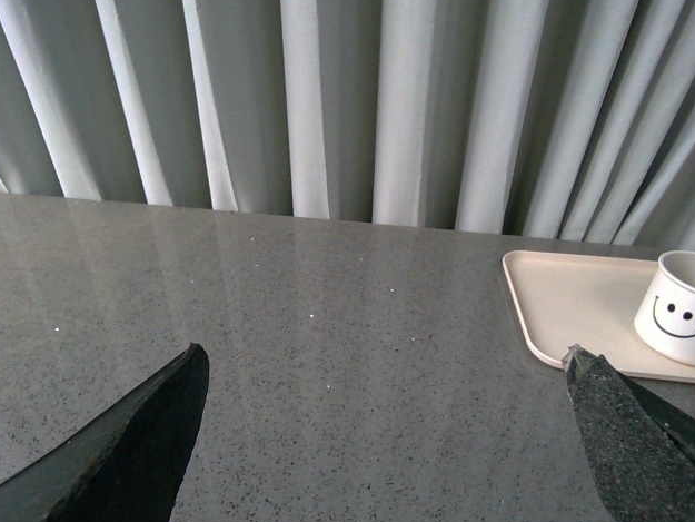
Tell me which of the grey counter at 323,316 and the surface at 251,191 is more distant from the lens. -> the surface at 251,191
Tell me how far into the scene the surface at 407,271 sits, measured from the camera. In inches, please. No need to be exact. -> 23 in
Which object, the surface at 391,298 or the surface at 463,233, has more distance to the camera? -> the surface at 463,233
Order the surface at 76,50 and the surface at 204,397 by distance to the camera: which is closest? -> the surface at 204,397
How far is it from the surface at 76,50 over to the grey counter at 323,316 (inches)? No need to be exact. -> 21 in
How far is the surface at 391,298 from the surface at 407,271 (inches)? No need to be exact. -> 3 in
